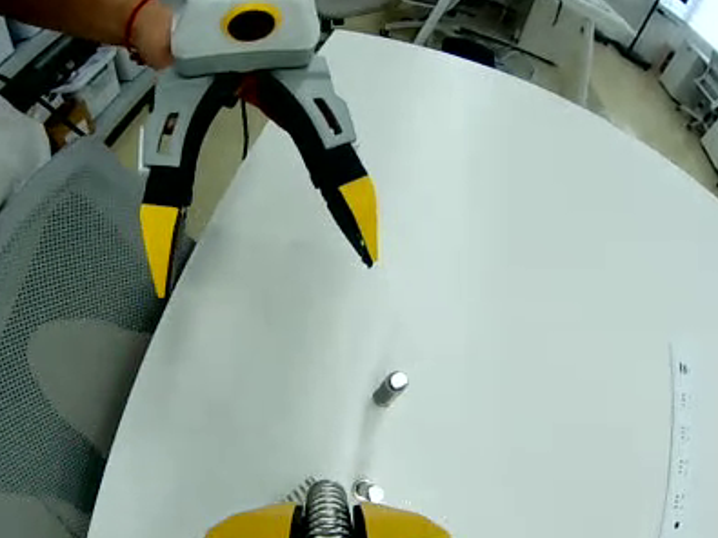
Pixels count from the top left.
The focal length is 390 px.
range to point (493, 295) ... 36.9 centimetres
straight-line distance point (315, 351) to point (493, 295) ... 18.6 centimetres
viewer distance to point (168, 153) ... 18.0 centimetres
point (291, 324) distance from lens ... 32.9 centimetres
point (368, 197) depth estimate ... 21.6 centimetres
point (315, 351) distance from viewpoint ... 31.9 centimetres
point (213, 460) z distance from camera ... 26.1 centimetres
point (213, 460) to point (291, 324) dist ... 13.5 centimetres
